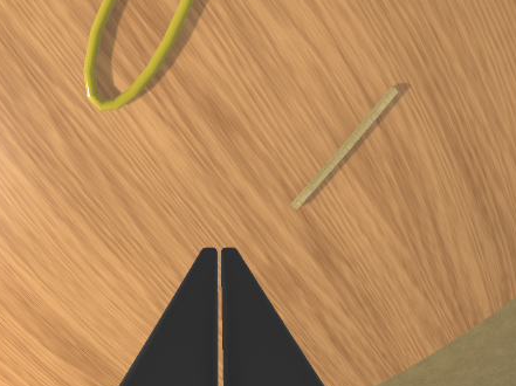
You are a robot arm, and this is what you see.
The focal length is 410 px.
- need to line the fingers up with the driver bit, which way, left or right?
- Right
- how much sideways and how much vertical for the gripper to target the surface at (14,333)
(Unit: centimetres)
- 12 centimetres left, 9 centimetres down
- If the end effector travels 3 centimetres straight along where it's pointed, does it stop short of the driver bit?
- Yes
